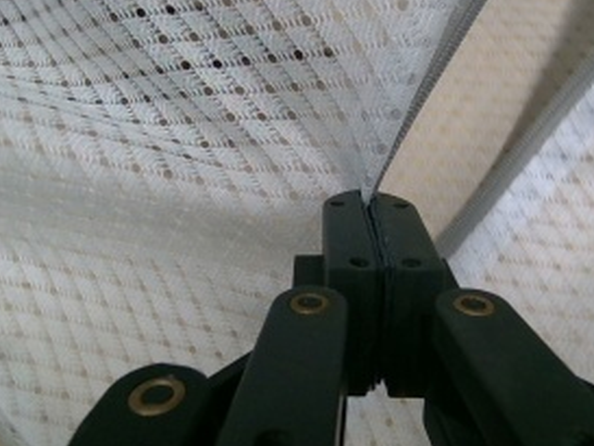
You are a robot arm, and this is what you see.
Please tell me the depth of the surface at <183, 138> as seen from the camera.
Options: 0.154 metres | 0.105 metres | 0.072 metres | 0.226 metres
0.154 metres
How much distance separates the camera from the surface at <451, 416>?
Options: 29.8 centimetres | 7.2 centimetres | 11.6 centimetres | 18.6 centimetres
7.2 centimetres
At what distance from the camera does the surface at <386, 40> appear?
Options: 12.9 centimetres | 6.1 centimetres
12.9 centimetres
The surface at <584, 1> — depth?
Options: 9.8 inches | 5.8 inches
5.8 inches
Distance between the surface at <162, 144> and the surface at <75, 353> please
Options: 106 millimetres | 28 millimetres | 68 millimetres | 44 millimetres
68 millimetres
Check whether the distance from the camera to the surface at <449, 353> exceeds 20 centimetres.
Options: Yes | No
No
